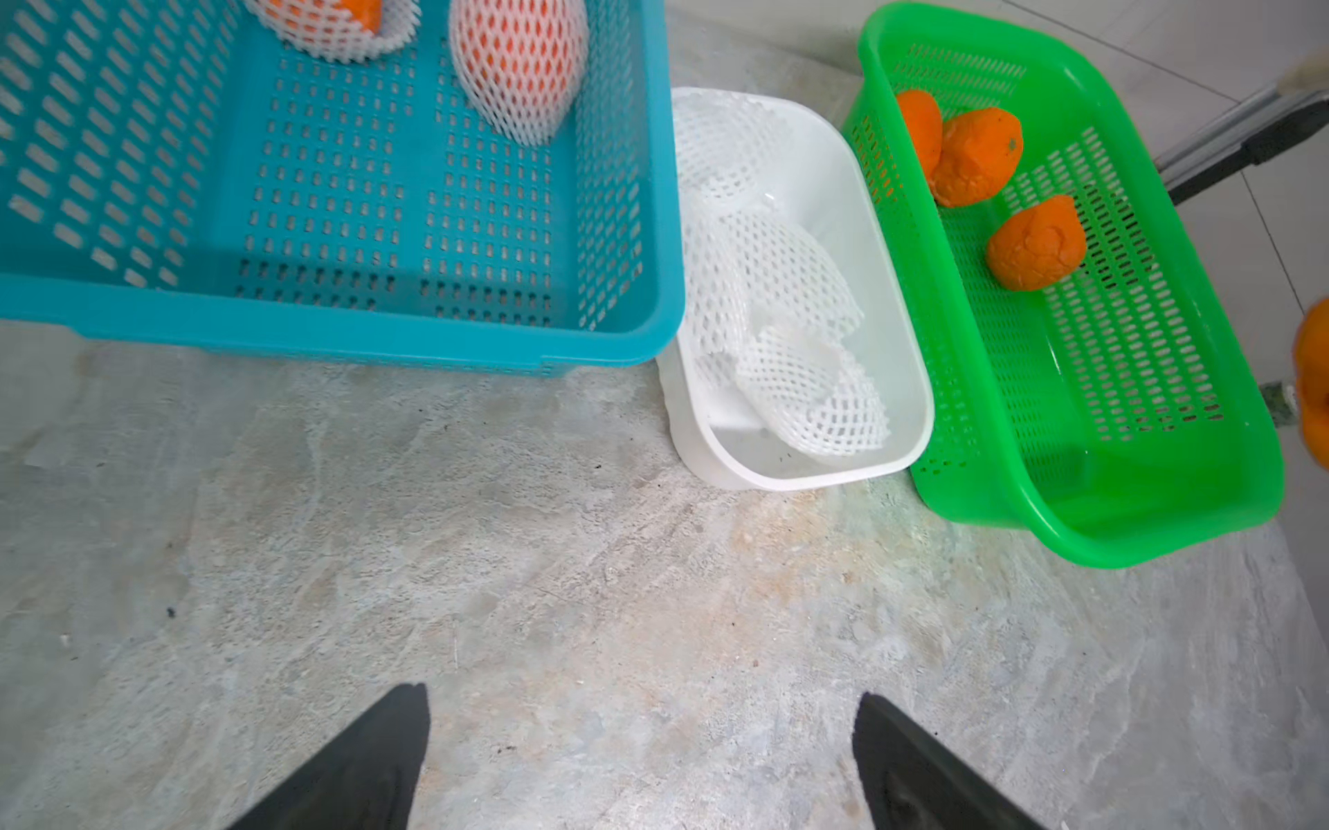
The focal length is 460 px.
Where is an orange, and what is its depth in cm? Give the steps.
Position in the image: (1035, 246)
Endpoints: (1021, 212), (1053, 283)
Span in pixels = √((1053 - 1021)² + (283 - 212)²) = 78 px
Actual span ≈ 6.1 cm
Depth = focal length · actual span / span in pixels = 460 · 6.1 / 78 = 36.0 cm
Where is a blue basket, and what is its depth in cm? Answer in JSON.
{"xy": [329, 217], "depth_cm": 26.5}
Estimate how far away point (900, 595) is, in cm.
31.4
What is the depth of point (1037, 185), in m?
0.427
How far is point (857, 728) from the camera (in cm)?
9.1
